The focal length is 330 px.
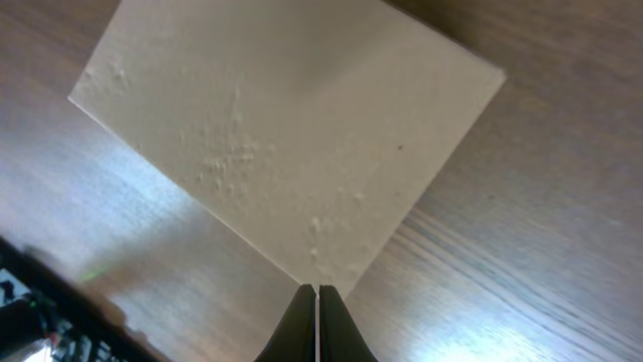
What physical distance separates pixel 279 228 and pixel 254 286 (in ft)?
0.659

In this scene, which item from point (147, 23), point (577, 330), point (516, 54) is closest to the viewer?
point (147, 23)

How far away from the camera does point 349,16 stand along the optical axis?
16.2 cm

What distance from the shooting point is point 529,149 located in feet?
0.767

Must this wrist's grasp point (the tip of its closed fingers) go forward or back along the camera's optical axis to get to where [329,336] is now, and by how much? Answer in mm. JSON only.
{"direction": "back", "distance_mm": 30}

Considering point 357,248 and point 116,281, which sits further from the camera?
point 116,281

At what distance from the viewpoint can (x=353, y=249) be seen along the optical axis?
0.516ft

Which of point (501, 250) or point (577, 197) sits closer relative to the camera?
point (577, 197)

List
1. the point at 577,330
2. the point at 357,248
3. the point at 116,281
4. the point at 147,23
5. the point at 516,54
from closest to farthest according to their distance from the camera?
the point at 357,248
the point at 147,23
the point at 516,54
the point at 577,330
the point at 116,281

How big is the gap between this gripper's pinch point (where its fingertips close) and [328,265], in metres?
0.065

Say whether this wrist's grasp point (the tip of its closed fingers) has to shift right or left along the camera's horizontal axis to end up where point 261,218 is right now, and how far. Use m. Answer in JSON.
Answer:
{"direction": "left", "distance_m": 0.029}

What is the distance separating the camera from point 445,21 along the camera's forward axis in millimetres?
236

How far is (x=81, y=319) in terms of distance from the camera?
0.429 metres

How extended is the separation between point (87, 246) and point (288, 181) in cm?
38.6

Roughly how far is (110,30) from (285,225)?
0.151m

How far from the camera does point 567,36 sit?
21.5cm

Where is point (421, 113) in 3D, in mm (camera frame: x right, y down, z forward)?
(50, -32, 158)

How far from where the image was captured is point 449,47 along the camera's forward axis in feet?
0.494

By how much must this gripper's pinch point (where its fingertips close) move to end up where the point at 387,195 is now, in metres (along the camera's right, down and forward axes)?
(0.033, -0.027, 0.063)

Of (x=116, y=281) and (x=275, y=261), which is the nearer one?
(x=275, y=261)

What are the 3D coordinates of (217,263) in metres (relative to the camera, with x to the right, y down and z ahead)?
(-0.109, 0.091, 0.350)

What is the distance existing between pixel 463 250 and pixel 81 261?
0.462 meters

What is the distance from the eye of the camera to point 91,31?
13.66 inches

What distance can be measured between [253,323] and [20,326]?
318 mm

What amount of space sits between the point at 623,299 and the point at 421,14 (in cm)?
25.2

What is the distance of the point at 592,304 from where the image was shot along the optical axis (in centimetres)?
23.9

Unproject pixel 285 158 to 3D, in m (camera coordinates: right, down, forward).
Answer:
(-0.017, -0.011, 0.166)
